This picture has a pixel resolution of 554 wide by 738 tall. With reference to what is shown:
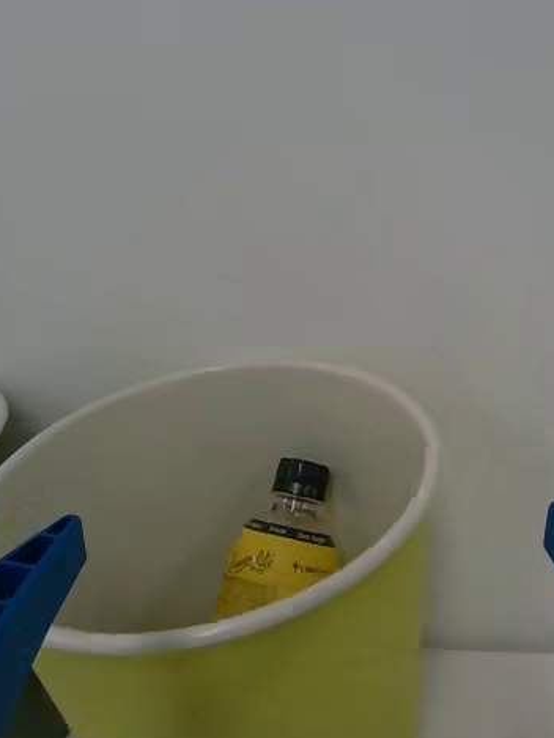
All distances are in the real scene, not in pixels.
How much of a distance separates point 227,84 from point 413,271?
134 mm

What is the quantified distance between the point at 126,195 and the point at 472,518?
28.6 centimetres

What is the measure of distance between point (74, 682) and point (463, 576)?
280 mm

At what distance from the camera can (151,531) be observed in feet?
1.227

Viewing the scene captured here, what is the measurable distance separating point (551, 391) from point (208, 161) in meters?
0.226

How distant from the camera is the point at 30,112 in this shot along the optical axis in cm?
33.1

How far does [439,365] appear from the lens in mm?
346

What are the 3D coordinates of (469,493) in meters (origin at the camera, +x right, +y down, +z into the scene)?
(0.121, 0.078, 0.383)

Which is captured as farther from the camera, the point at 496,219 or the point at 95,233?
the point at 95,233

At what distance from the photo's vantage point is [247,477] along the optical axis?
0.393 metres

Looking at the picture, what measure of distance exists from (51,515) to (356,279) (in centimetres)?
19.8

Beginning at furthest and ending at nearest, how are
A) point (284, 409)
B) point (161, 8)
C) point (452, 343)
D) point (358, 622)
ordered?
point (284, 409) → point (452, 343) → point (161, 8) → point (358, 622)

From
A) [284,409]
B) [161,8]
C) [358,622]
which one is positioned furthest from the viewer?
[284,409]

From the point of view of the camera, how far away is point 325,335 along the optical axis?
351 mm

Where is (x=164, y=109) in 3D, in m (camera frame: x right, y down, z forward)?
(-0.058, -0.133, 0.315)

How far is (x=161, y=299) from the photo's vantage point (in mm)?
362

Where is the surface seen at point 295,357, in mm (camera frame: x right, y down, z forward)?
(11, -7, 363)

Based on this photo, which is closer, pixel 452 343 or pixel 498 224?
pixel 498 224

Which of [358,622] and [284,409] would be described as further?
[284,409]

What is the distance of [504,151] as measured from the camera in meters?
0.288

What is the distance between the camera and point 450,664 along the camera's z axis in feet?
1.415

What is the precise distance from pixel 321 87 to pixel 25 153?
16.7 cm

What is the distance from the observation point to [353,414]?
1.126ft
